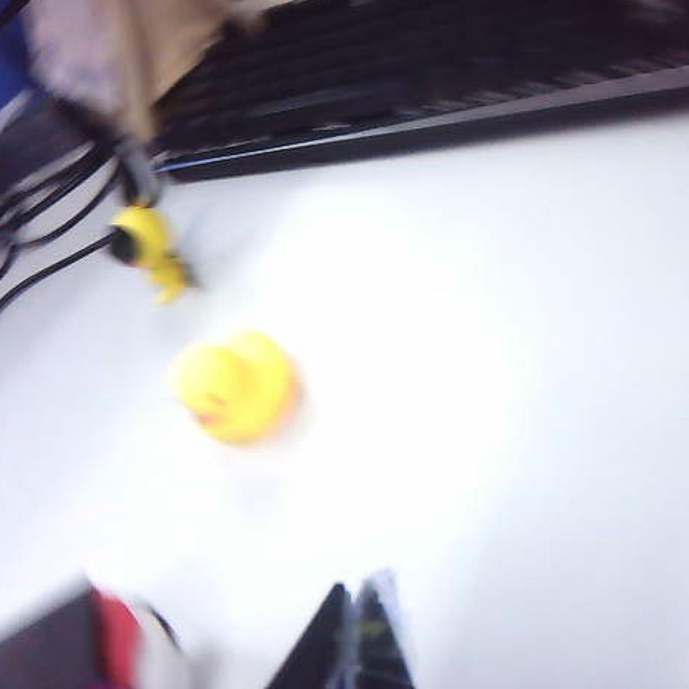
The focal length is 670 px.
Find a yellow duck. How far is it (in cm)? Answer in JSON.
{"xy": [238, 387], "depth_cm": 26.3}
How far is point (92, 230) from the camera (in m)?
0.45
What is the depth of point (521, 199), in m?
0.33
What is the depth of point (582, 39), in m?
0.32
